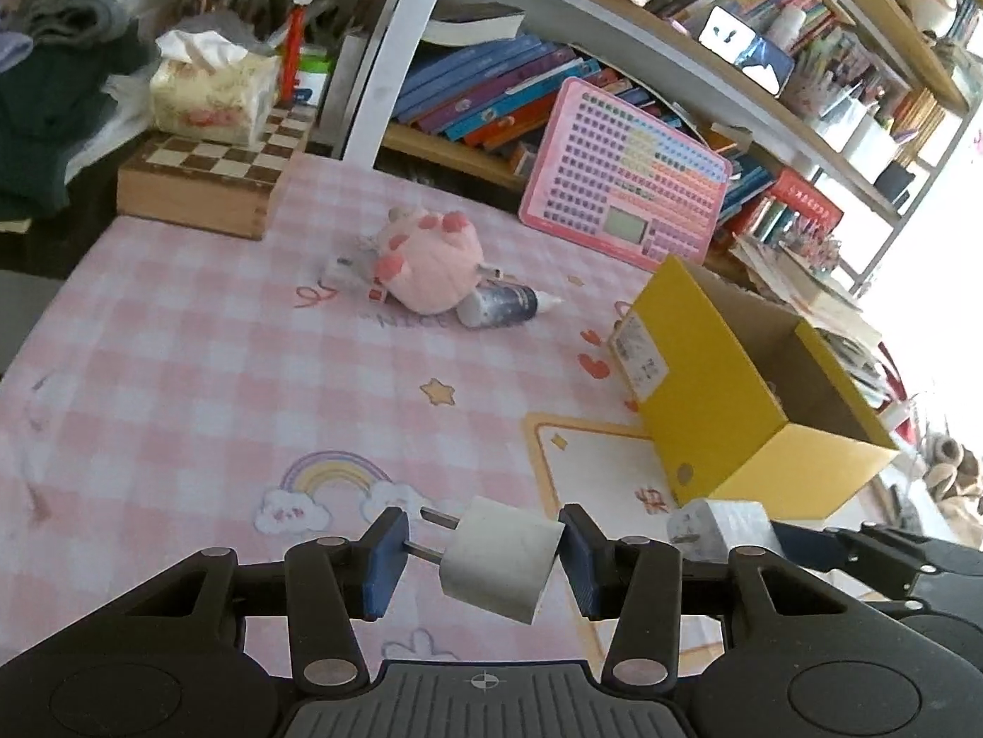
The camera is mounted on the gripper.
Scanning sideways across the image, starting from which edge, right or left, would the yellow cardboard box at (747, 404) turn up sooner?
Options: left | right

right

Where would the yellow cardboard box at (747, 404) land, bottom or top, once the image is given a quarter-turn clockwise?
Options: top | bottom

bottom

